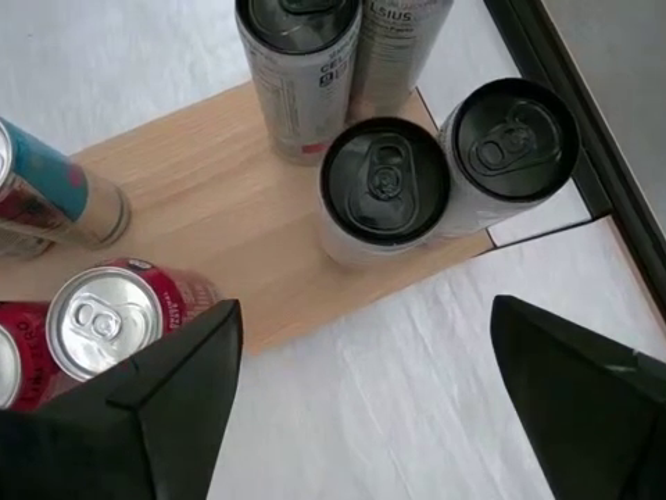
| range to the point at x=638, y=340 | 15 inches |
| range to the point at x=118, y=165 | 13 inches |
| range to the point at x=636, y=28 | 51 inches |
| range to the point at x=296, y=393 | 14 inches |
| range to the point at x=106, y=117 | 15 inches |
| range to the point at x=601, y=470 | 3 inches |
